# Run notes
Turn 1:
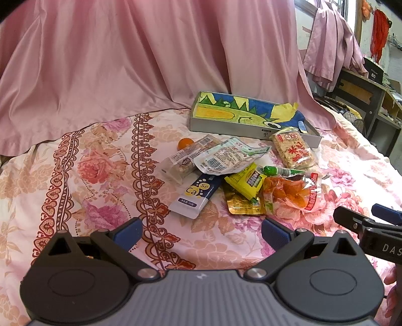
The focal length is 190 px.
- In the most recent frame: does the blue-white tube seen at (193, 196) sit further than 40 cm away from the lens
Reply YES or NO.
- NO
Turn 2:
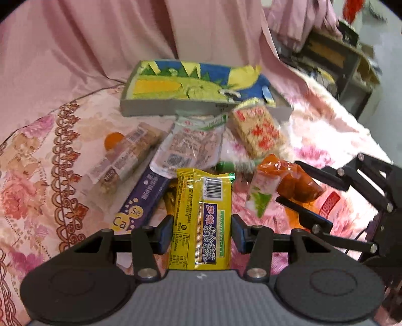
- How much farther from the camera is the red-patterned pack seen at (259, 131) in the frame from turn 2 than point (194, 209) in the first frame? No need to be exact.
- 5 cm
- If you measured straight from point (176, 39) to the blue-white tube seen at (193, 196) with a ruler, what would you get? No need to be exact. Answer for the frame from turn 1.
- 49 cm
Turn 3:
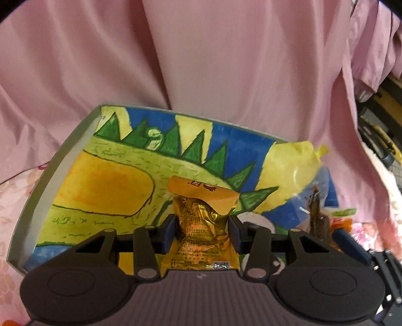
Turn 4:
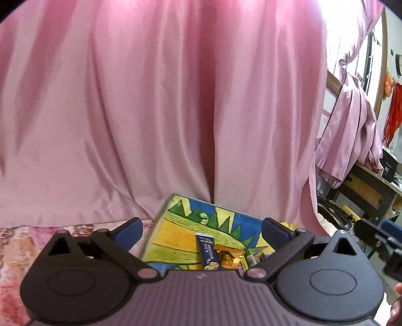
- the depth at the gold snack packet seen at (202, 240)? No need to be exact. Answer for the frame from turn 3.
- 13 cm
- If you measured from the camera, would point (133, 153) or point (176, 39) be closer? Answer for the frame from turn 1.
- point (133, 153)
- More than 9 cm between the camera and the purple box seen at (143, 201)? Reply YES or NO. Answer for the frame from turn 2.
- YES
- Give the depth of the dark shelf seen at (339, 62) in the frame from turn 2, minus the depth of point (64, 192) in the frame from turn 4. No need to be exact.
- 23 cm
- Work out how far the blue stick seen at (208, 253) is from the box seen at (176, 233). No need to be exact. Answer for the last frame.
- 9 cm
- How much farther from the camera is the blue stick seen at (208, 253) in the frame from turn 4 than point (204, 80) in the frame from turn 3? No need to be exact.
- 13 cm
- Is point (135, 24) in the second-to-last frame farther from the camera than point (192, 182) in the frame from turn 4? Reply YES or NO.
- NO
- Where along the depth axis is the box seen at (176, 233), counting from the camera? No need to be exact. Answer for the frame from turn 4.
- 40 cm
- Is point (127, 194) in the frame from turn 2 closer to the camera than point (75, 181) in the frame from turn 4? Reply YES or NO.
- YES
